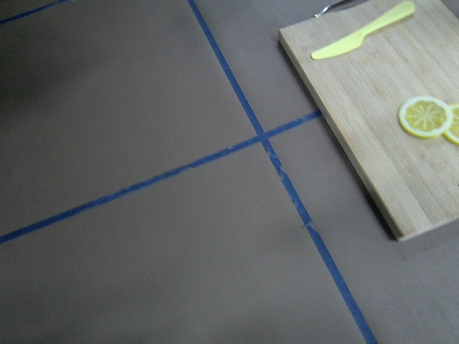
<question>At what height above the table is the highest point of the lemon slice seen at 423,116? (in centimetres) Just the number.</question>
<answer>2.4</answer>
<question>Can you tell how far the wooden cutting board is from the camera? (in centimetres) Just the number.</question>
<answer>37.4</answer>
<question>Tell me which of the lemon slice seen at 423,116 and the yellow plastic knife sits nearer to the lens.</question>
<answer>lemon slice</answer>
